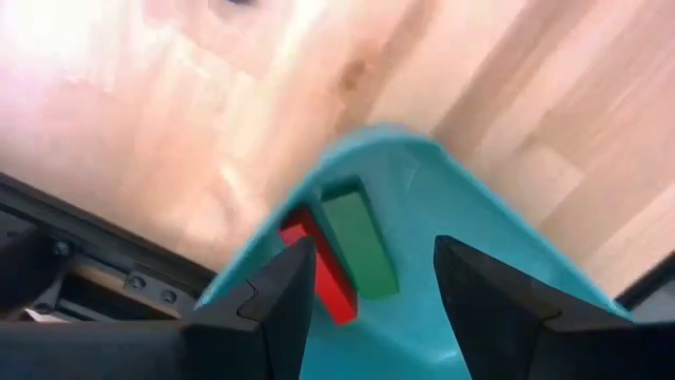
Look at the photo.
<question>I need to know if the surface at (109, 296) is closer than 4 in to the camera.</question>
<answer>No</answer>
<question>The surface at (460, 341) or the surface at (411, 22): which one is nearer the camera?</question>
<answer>surface at (460, 341)</answer>
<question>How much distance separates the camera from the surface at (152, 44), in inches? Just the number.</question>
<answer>7</answer>
